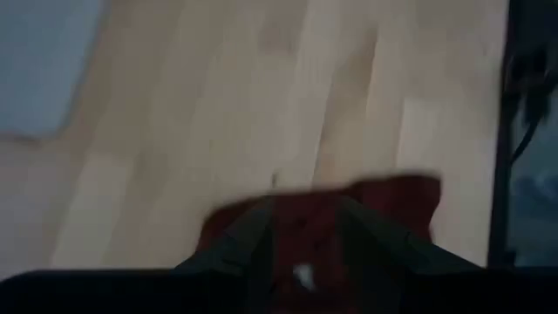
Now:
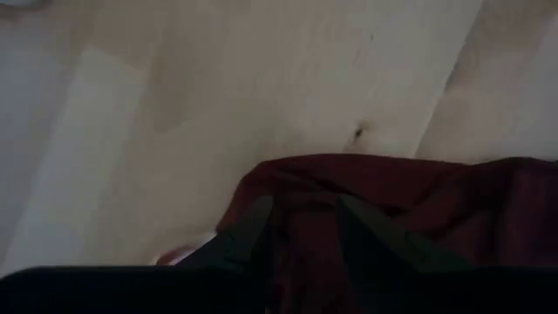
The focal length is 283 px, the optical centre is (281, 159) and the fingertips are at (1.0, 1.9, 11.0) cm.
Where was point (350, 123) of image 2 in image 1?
[267, 172]
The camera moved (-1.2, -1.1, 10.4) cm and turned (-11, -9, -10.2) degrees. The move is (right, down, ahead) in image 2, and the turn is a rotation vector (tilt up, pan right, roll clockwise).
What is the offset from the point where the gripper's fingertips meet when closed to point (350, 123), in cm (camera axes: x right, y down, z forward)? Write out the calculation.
In image 1: (267, 172)
Lens distortion: small
With the camera's turn undone = (267, 172) rotated by (11, 9, 10.2) degrees = (314, 119)
Disparity in x = 314 - 350 = -36 px
Pixels from centre = 314 - 281 = 33 px
Depth = (focal length · move right - pixels from centre · move ahead) / disparity = (283 · (-1.2) - 33 · 10.4) / (-36) = (-339.6 - 343.2) / (-36) = -682.8 / (-36) = 19.0 cm
Right of the camera = (x - centre x) · depth / focal length = (350 - 281) · 19.0 / 283 = 4.6 cm
Down from the camera = (y - centre y) · depth / focal length = (123 - 159) · 19.0 / 283 = -2.4 cm
Offset = (right, down, depth) - fingertips = (4.6, -2.4, 19.0) - (1.0, 1.9, 11.0) = (3.6, -4.3, 8.0) cm
Between the fingers? no
